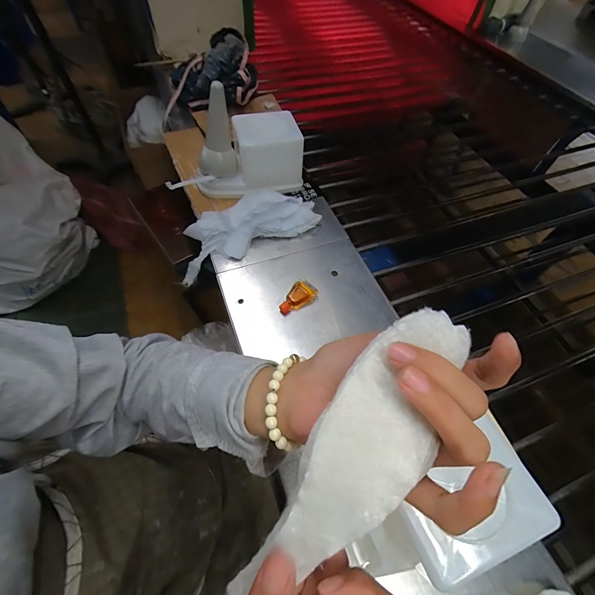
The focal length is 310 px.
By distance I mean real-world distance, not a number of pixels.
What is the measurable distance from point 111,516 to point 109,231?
1440 millimetres

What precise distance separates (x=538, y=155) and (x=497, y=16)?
1.815 feet

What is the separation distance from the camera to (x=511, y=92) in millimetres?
1090

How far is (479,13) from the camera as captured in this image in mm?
1108

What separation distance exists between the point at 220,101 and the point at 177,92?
29.2 cm

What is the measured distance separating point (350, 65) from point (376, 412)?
122.3cm

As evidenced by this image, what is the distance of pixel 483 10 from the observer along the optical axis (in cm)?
109.4

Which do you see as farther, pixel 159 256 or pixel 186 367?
pixel 159 256

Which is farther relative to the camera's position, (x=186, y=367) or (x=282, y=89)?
(x=282, y=89)

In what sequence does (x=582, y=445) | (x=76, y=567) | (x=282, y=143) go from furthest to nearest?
(x=582, y=445), (x=282, y=143), (x=76, y=567)

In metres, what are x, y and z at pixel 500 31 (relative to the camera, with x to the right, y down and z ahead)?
(0.753, -0.987, 1.155)

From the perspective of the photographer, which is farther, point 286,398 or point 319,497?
point 286,398

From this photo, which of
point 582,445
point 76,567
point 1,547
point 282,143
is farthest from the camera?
point 582,445

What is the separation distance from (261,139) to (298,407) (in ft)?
1.511

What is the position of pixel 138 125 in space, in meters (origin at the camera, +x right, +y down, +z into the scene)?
(-0.637, -0.692, 1.251)

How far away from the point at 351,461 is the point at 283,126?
531 millimetres

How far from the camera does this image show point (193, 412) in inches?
9.74

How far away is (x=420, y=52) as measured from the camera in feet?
4.514

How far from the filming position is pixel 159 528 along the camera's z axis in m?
0.394

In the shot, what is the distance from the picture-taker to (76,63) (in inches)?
78.90

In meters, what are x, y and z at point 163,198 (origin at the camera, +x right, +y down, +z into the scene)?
(-0.369, -0.273, 0.858)

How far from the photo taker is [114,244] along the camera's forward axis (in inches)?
56.99

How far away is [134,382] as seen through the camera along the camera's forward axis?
0.277 meters
